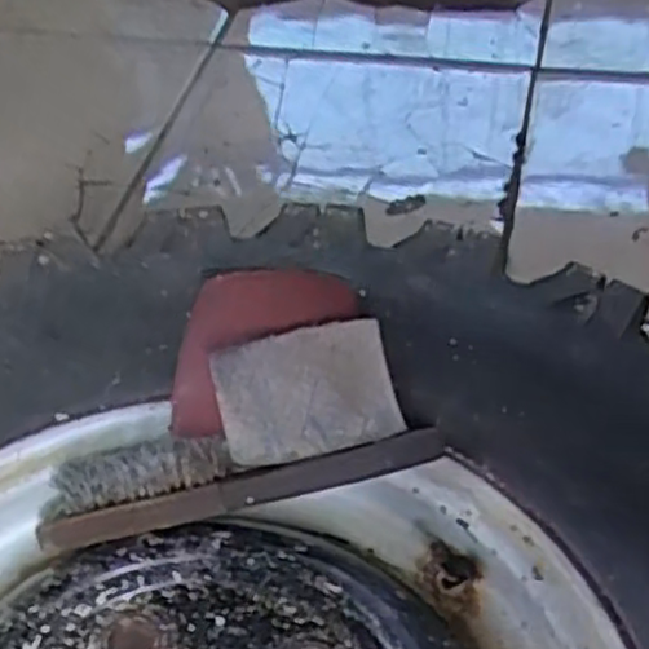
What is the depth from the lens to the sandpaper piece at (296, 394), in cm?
54.0
